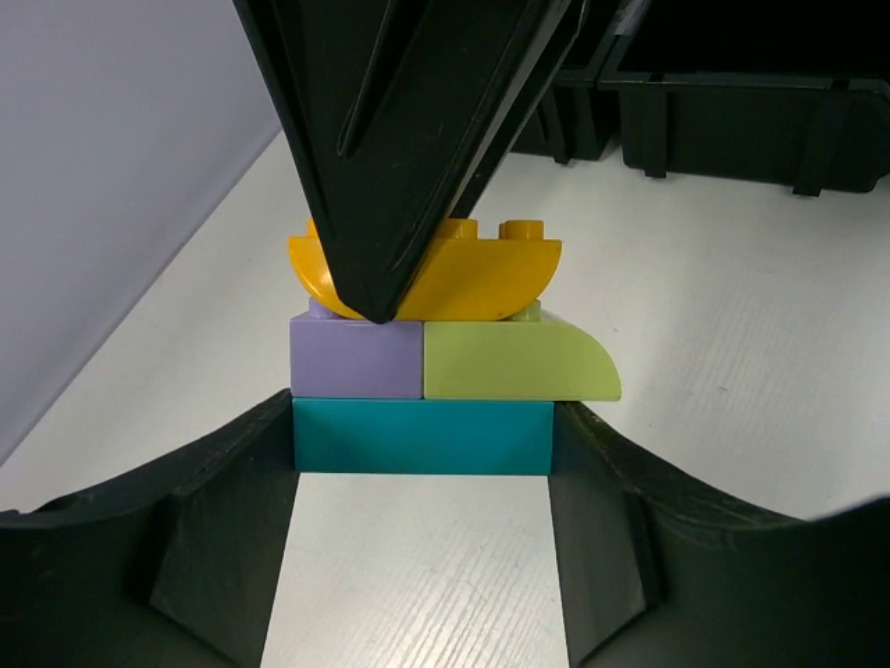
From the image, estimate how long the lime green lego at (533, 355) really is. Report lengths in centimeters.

4.2 centimetres

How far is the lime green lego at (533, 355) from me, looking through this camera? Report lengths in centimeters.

12.7 centimetres

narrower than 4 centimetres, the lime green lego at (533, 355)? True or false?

true

